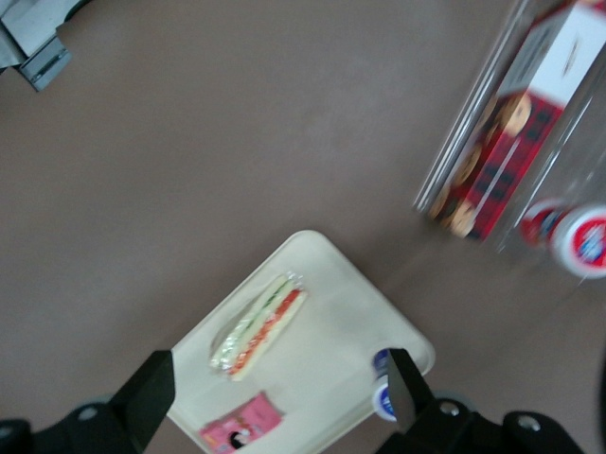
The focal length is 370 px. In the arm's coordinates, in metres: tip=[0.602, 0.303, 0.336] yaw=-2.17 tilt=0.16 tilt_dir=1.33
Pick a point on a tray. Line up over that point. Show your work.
Tray: pixel (316, 375)
Spot straight below the gripper: (339, 220)
Error right in the picture ≈ -0.033 m
Error up in the picture ≈ -0.228 m
Picture right, in the arm's axes = (cos(yaw), sin(yaw)) = (cos(-2.17), sin(-2.17)) = (-0.564, -0.826)
Picture up, in the arm's axes = (-sin(yaw), cos(yaw)) = (0.826, -0.564)
Move = error right × picture right + error up × picture up = -0.033 × (-0.564, -0.826) + (-0.228) × (0.826, -0.564) = (-0.170, 0.156) m
Target = tip + move = (0.602, 0.303) + (-0.170, 0.156) = (0.432, 0.459) m
Distance to move = √((-0.170)² + 0.156²) = 0.231 m
Lined up before moving (within 0.02 m)? 0.231 ≥ 0.02, so no
